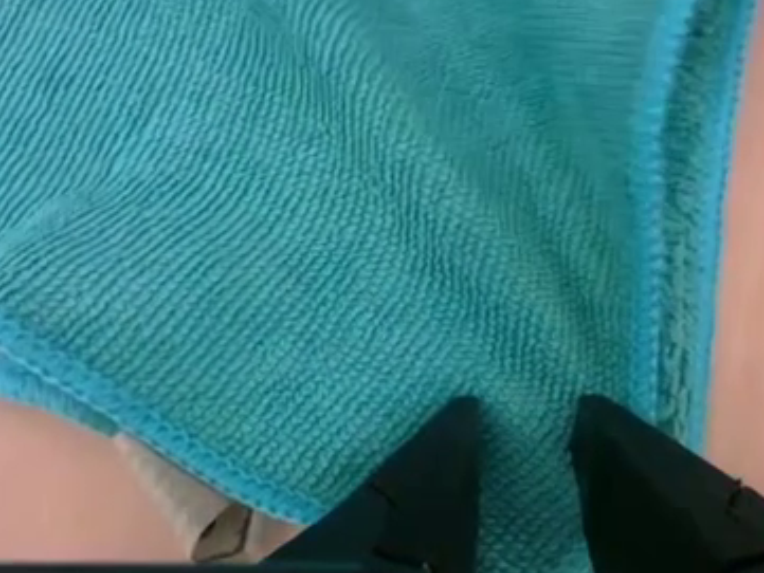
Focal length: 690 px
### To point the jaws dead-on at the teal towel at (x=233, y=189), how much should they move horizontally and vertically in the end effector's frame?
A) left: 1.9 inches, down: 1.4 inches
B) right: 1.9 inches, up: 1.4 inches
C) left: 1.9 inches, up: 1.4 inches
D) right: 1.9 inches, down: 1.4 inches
C)

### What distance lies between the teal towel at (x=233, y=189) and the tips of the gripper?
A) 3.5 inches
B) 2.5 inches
B)

